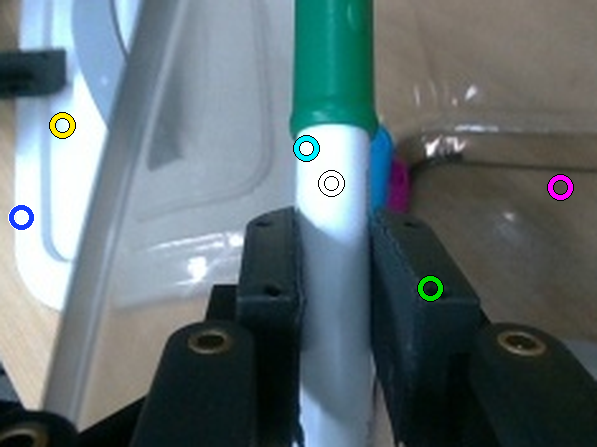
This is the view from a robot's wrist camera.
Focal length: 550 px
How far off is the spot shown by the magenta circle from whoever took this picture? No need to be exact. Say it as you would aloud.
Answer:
one hundred ninety-seven millimetres
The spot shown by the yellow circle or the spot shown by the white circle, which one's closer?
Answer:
the spot shown by the white circle
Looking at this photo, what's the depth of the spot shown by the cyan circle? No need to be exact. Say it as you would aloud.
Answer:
one hundred eight millimetres
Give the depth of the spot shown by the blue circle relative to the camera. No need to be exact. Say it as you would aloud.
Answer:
two hundred sixty-four millimetres
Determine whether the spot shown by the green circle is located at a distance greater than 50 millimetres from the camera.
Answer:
yes
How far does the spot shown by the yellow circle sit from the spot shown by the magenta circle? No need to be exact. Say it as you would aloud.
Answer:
two hundred twenty-seven millimetres
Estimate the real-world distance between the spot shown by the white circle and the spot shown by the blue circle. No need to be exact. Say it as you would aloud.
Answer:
two hundred fifteen millimetres
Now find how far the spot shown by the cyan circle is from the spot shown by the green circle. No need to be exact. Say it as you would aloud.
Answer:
forty-two millimetres
